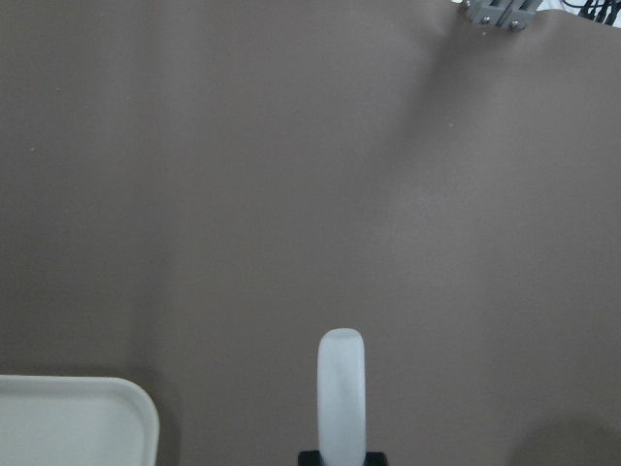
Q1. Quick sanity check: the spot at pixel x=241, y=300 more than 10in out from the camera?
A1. Yes.

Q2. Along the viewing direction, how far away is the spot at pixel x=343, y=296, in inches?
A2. About 13.6in from the camera.

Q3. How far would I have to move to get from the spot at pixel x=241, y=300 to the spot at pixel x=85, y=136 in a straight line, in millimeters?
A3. roughly 180mm

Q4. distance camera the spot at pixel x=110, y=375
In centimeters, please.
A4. Around 30.0cm.

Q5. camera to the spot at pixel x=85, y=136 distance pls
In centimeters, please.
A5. 35.7cm from the camera.

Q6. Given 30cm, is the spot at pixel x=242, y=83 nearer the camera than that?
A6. No.

